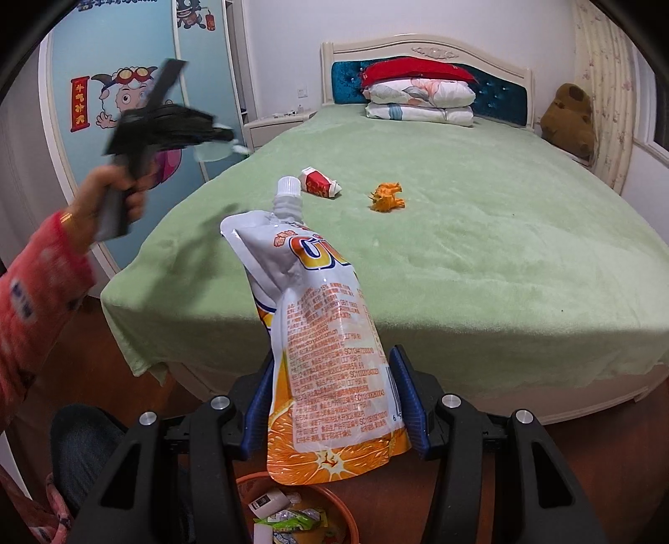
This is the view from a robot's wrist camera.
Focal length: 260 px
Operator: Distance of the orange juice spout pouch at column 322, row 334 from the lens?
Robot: 0.095 meters.
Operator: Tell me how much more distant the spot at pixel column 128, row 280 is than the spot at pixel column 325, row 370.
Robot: 0.270 meters.
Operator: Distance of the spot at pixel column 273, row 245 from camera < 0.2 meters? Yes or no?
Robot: Yes.
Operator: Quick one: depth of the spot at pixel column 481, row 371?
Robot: 0.261 meters.
